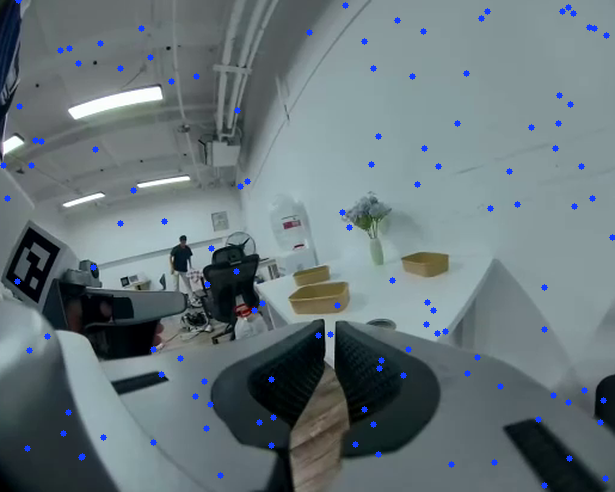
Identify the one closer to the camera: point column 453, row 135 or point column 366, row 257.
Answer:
point column 453, row 135
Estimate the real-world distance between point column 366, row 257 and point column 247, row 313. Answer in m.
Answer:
1.016
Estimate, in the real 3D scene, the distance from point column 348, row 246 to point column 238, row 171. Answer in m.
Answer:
4.720
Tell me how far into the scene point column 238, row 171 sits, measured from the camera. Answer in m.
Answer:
4.760
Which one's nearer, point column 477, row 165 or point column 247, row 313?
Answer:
point column 477, row 165
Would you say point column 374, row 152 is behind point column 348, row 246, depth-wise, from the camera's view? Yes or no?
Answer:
no
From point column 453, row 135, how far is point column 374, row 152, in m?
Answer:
0.397
